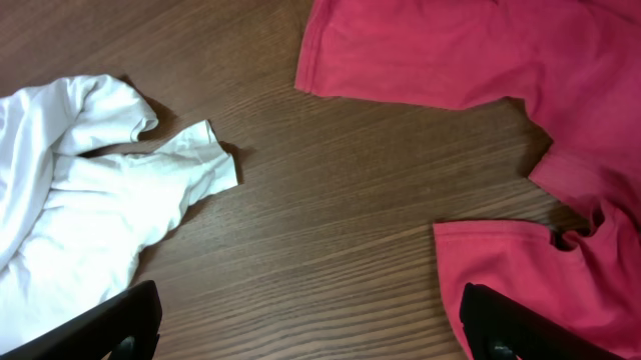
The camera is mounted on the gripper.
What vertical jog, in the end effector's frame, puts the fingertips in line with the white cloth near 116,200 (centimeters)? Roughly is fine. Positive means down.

8

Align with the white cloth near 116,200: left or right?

left

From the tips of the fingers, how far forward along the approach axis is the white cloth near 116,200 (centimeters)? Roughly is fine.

21

